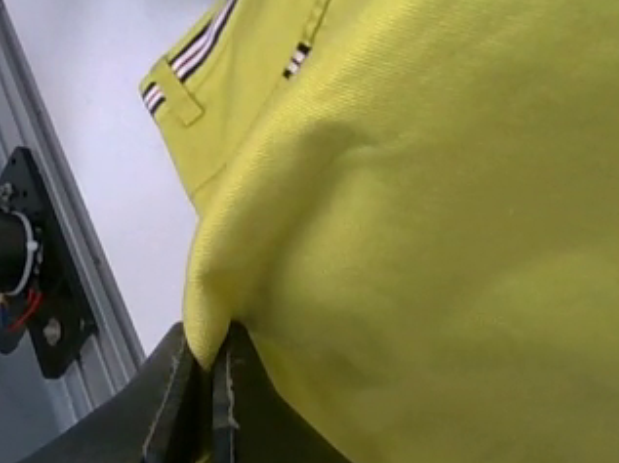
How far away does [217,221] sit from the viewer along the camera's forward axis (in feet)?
0.422

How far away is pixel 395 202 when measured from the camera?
144mm

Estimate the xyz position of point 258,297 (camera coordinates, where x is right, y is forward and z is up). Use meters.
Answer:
(-0.010, 0.143, -0.013)

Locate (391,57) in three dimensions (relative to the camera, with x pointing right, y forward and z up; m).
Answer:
(0.013, 0.131, 0.029)

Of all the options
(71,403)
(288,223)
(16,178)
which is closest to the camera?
(288,223)

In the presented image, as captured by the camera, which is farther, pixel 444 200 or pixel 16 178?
pixel 16 178

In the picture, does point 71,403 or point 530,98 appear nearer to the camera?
point 530,98

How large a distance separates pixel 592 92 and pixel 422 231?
4.0 centimetres

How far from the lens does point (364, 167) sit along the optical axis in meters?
0.139

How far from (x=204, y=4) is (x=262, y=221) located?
1.232ft

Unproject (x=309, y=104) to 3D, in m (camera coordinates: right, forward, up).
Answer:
(0.000, 0.129, 0.021)

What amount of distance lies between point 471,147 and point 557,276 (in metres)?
0.037

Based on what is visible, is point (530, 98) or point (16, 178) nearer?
point (530, 98)

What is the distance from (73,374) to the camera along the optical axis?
538mm

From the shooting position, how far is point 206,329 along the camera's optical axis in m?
0.130

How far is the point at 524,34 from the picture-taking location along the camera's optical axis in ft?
0.454

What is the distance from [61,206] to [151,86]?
15.8 cm

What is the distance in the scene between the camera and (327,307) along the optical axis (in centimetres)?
14.9

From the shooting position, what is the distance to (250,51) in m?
0.412

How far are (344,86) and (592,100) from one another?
50 millimetres

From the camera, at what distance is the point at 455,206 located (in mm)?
149

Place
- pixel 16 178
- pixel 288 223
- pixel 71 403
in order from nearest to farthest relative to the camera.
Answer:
pixel 288 223 < pixel 71 403 < pixel 16 178

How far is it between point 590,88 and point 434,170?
33 mm
